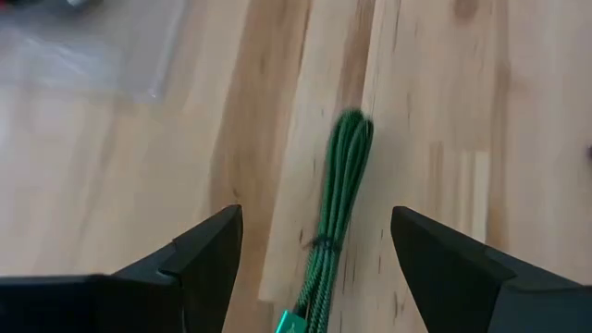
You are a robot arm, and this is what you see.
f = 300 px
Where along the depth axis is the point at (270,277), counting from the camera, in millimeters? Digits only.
175

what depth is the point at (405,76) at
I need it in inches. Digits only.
7.8

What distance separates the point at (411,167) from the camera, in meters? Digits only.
0.188

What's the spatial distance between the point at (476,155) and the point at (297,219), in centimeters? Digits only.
12.2

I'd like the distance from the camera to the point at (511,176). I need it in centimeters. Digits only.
18.9

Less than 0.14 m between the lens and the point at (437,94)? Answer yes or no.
No

